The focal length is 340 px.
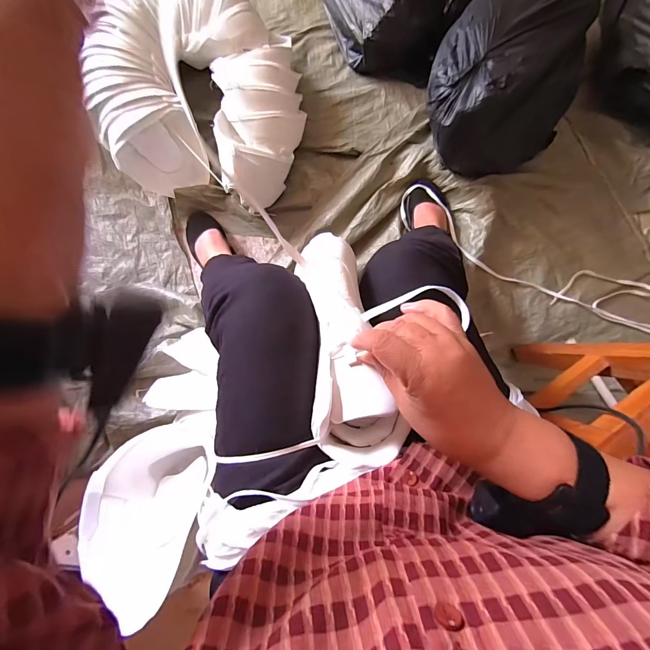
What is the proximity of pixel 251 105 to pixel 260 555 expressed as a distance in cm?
79.6

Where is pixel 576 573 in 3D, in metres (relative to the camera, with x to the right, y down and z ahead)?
(0.133, 0.131, 0.190)

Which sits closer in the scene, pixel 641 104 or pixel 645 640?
pixel 645 640

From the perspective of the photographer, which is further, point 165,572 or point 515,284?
point 515,284

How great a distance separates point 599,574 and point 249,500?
26.3 cm

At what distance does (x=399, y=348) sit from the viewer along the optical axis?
253mm

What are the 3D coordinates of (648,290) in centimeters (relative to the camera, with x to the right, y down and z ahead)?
(80.5, -8.9, 86.8)

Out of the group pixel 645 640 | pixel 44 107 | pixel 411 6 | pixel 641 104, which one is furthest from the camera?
pixel 641 104

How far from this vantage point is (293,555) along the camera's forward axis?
24.1 cm

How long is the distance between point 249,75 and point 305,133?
17.6cm

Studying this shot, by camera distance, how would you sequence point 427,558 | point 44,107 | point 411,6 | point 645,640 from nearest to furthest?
point 44,107 → point 645,640 → point 427,558 → point 411,6

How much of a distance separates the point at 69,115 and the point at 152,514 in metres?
0.47

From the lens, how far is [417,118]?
2.726 ft

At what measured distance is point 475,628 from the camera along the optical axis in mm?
168

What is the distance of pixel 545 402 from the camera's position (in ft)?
1.92

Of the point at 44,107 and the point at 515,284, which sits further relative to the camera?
the point at 515,284

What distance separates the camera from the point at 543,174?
0.82 metres

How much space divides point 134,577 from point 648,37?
4.451ft

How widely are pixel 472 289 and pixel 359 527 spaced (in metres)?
0.67

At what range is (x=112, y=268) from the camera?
814 mm

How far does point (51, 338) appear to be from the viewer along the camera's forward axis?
0.506 feet

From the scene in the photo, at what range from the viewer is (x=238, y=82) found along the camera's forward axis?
68.7cm

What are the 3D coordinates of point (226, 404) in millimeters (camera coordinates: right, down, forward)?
(-104, 82, 360)
